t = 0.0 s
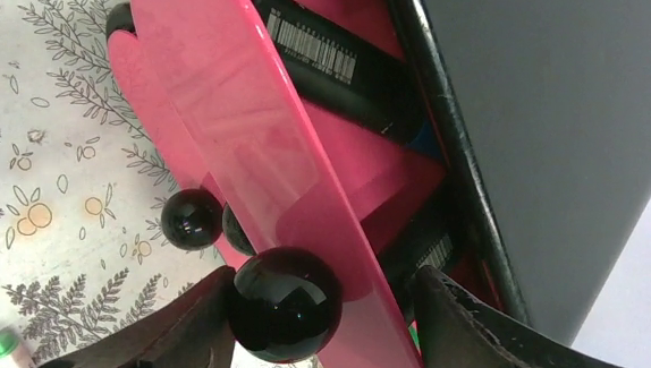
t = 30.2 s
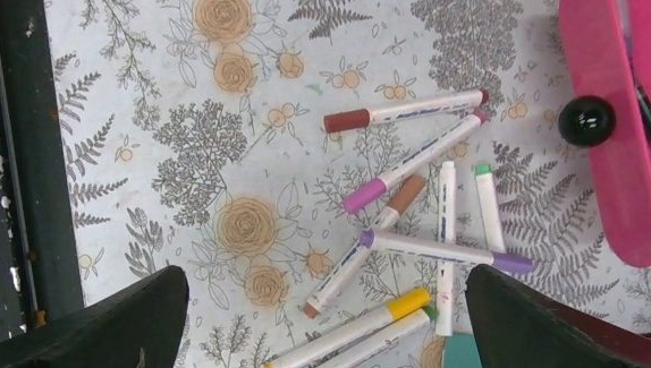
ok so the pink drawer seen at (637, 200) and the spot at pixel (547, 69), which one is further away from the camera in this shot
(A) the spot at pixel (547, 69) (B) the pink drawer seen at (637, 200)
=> A
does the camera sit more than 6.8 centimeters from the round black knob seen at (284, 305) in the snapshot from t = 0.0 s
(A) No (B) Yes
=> B
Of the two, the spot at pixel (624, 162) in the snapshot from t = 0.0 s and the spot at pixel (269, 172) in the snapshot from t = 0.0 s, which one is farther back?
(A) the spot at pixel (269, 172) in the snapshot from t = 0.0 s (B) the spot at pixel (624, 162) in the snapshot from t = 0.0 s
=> B
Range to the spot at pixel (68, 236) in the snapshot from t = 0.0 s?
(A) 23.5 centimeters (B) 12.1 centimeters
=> A
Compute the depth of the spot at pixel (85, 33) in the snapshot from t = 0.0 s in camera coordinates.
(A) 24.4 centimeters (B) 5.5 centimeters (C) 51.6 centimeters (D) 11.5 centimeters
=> A
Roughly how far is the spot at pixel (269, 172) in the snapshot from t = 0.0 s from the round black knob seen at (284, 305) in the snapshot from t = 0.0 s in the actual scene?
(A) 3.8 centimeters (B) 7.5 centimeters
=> A
